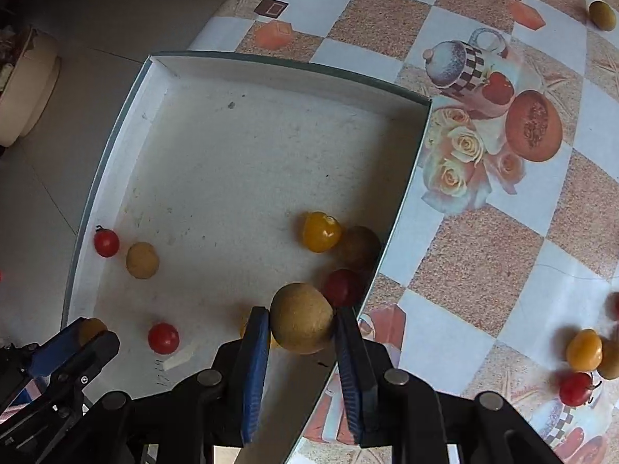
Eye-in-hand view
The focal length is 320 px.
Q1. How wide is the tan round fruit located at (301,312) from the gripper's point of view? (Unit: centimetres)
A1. 2.2

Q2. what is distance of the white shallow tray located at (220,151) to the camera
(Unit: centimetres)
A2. 21.0

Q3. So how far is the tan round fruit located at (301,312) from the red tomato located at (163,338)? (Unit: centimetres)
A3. 12.6

